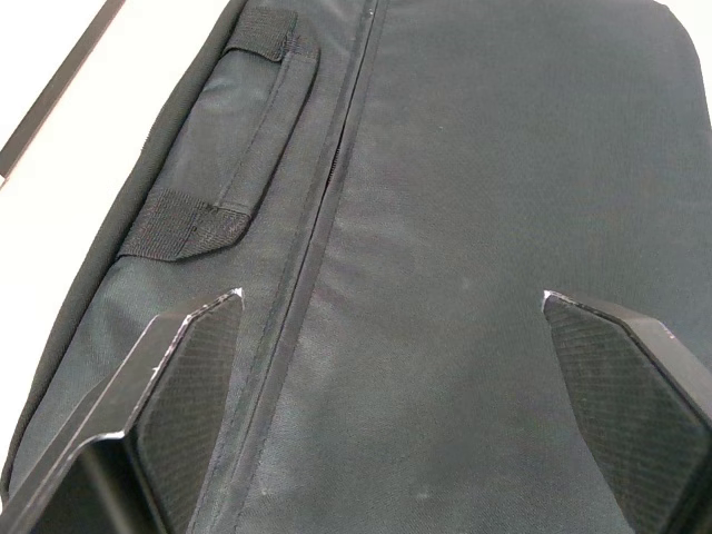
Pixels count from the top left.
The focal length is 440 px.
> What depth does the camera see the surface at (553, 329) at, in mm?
approximately 105 mm
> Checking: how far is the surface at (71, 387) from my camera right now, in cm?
approximately 18.3 cm
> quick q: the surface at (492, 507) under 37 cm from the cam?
yes
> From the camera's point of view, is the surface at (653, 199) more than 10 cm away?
yes
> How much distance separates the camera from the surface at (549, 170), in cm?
approximately 24.7 cm
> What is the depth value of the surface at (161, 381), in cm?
approximately 6.6 cm
